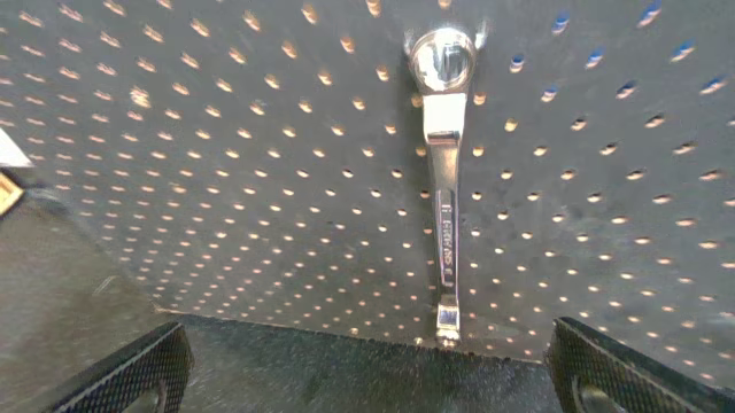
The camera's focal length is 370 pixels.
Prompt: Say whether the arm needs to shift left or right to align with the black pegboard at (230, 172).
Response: left

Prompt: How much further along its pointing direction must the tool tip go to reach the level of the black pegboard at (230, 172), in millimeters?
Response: 129

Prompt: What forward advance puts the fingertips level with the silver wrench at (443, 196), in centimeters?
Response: 8.8

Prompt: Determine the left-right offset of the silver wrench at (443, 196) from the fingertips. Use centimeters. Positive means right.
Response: 3.3

